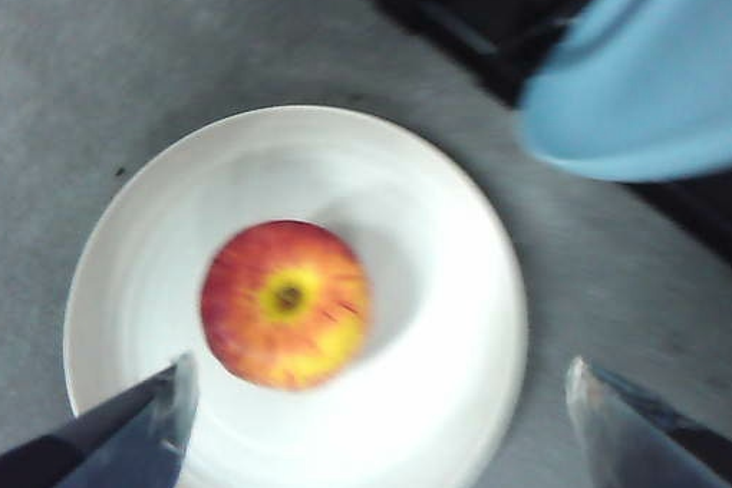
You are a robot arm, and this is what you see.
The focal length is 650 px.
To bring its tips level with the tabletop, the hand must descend 17.0 centimetres.
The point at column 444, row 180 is 2.3 centimetres above the tabletop.
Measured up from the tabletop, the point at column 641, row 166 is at 11.1 centimetres.
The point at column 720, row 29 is 11.6 centimetres above the tabletop.
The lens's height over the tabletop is 30.6 centimetres.
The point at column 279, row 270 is 6.8 centimetres above the tabletop.
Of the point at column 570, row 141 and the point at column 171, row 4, the point at column 171, row 4 is lower.
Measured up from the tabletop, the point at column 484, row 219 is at 2.4 centimetres.
